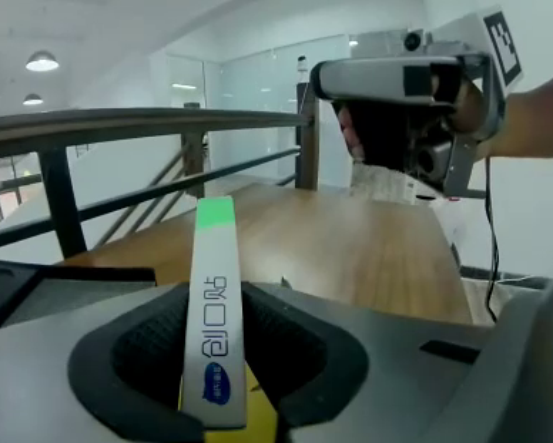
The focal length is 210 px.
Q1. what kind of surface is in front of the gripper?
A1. It's a brown wooden tabletop next to a railing.

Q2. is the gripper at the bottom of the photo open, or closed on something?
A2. It's closed on a long, pale packet with a green end.

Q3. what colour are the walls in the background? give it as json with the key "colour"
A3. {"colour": "white"}

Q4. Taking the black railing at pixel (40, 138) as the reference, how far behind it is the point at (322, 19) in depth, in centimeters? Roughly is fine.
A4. 274 centimeters

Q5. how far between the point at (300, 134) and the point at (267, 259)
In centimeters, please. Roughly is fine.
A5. 126 centimeters

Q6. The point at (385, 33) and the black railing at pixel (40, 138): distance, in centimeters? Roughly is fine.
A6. 461 centimeters

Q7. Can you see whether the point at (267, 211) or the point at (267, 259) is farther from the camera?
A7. the point at (267, 211)

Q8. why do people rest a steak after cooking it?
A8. Resting lets the juices settle back into the meat so fewer run out when it's cut.

